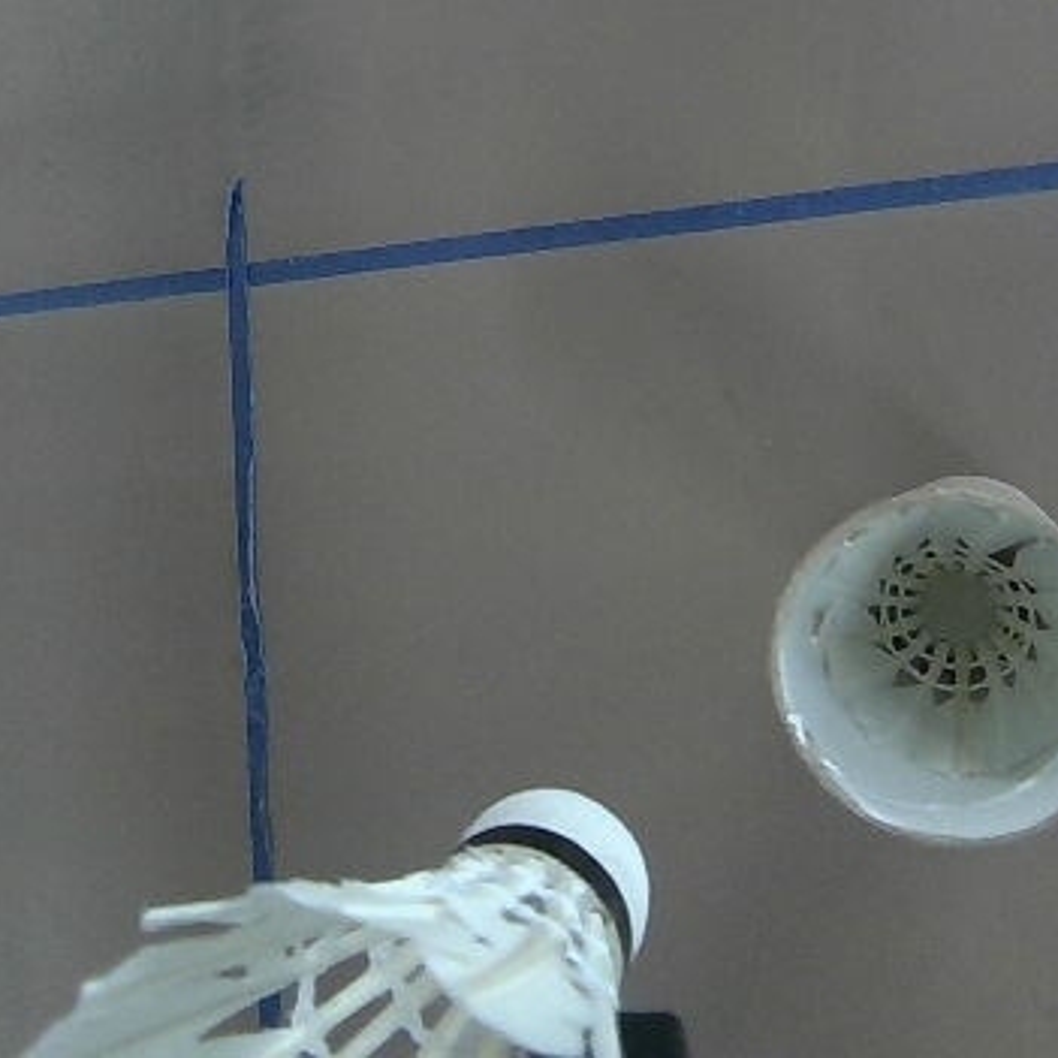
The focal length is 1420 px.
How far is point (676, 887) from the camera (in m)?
0.508
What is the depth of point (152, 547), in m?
0.590
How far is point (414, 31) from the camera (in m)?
0.571
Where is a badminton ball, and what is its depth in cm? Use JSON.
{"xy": [950, 637], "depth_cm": 48.1}
